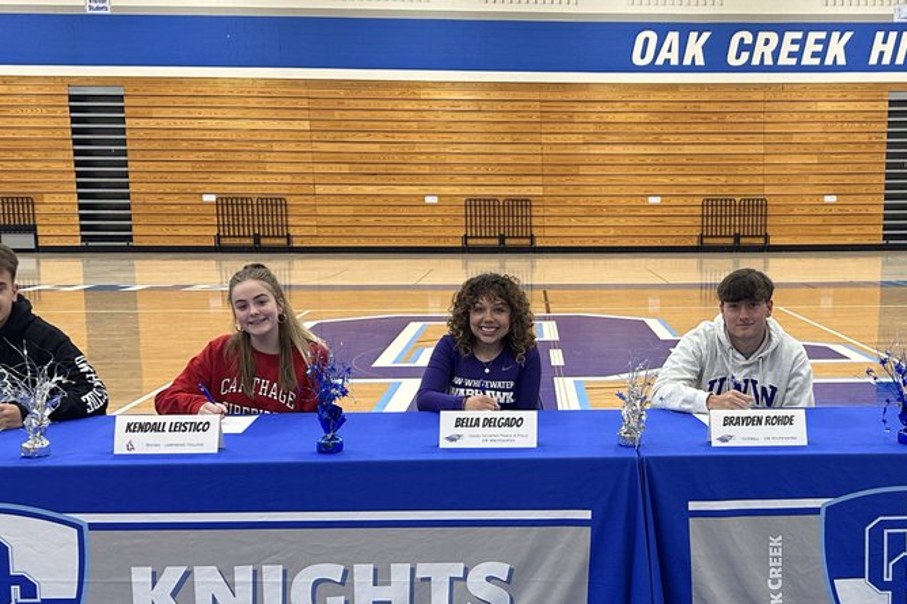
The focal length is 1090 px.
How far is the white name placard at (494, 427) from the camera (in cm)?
273.2
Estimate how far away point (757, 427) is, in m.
2.758
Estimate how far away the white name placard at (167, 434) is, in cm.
264.6
